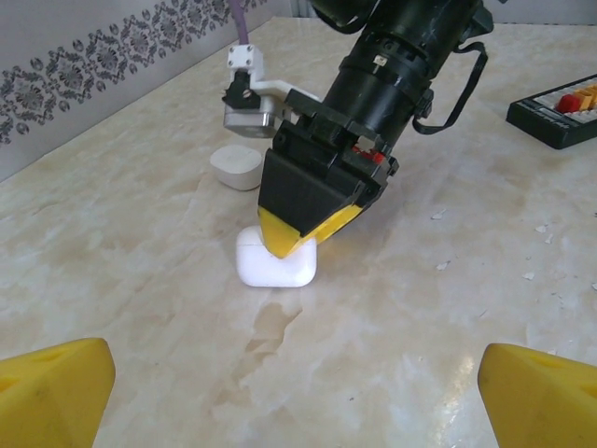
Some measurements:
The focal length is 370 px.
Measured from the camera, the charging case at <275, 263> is 26 centimetres away.
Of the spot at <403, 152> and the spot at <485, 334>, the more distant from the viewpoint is the spot at <403, 152>.
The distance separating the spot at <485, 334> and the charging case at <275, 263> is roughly 14 centimetres.
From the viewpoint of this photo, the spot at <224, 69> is 60 centimetres away.
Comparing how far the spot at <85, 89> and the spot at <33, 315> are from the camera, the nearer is the spot at <33, 315>.
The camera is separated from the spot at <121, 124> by 52 centimetres.
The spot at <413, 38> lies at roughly 20 centimetres from the camera.
